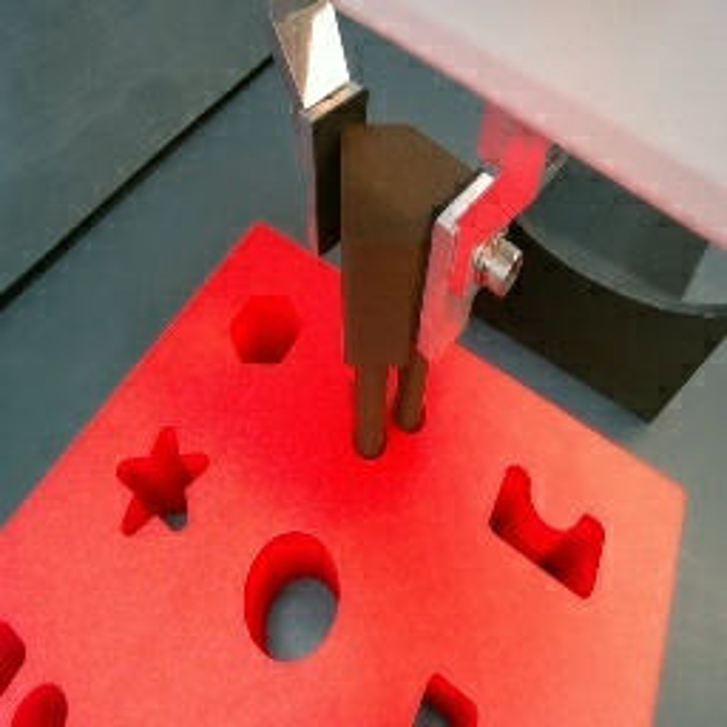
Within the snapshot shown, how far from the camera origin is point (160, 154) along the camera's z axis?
0.36m

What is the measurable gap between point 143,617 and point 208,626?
24 mm

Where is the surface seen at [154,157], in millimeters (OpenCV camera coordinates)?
(-161, -126, 355)

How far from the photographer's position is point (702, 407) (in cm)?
25.4

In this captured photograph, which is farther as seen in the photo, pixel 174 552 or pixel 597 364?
pixel 597 364

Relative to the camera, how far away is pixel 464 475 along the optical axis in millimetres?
184

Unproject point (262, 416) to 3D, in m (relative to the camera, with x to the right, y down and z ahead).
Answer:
(-0.040, 0.016, 0.195)

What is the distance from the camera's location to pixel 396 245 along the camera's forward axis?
4.45 inches

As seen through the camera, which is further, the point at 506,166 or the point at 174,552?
the point at 174,552

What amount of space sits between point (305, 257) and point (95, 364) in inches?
5.56

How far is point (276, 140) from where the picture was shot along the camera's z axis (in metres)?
0.36

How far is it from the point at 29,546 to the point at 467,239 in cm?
18.1

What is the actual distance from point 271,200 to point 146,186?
0.324ft

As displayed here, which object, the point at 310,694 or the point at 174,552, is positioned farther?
the point at 174,552

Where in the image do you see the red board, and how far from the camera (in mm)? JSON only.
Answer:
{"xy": [200, 583], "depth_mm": 165}

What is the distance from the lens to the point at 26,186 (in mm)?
290

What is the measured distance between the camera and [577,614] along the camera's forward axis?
161 mm

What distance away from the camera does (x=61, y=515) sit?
0.17 meters
